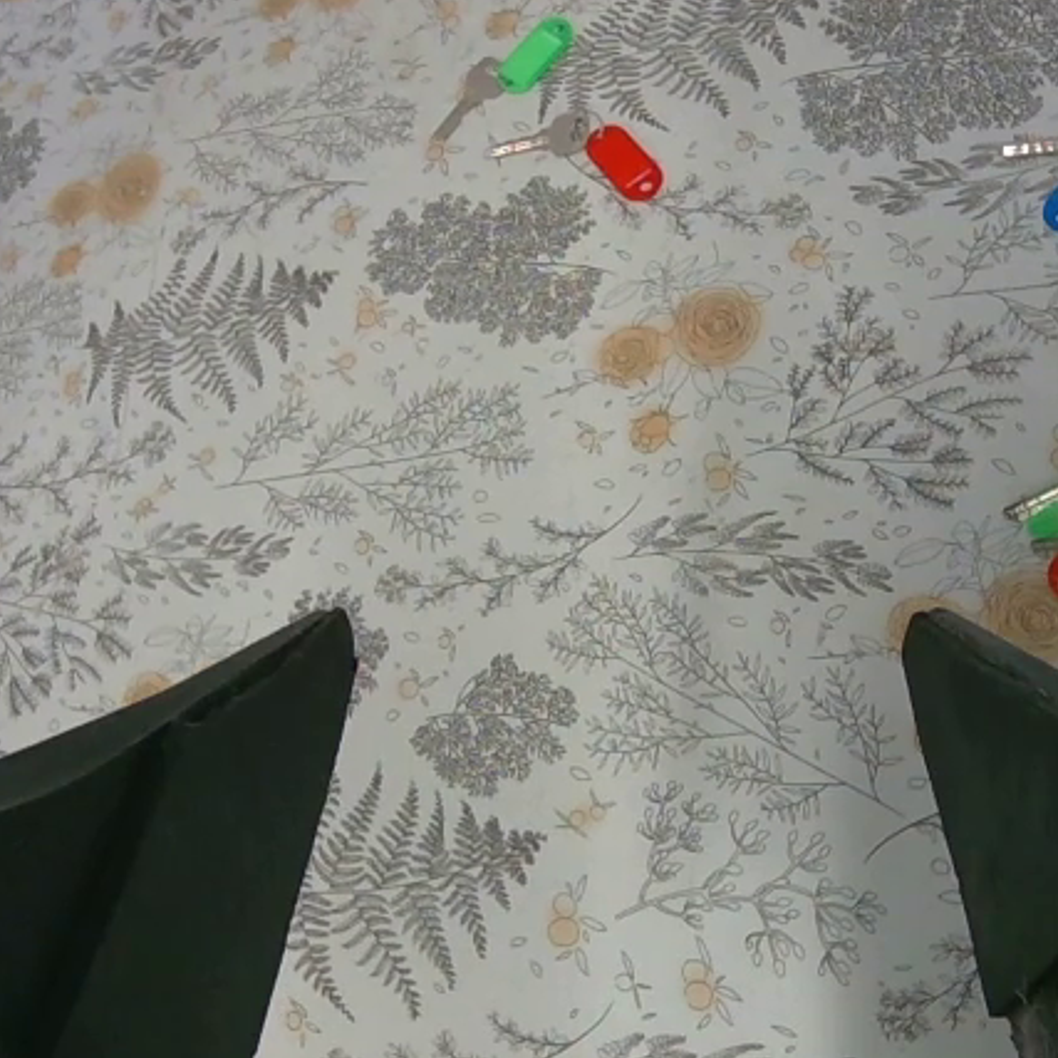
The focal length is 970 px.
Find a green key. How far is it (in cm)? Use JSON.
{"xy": [533, 53], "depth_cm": 49.6}
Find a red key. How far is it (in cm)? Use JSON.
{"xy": [623, 159], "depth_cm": 46.5}
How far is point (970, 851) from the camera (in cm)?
12.5
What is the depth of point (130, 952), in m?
0.085
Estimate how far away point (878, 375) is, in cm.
40.8
